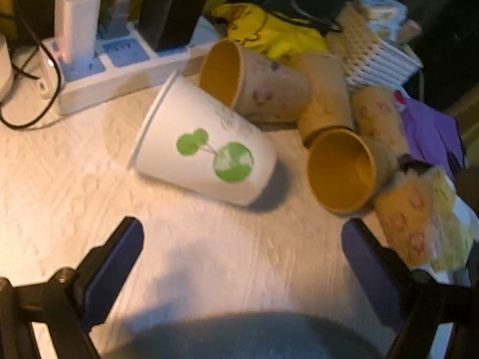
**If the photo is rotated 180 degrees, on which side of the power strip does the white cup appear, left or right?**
left

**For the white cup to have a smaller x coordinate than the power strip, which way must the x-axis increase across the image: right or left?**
left

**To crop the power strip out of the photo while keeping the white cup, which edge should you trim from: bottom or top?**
top

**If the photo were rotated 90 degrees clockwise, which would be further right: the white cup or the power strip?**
the power strip

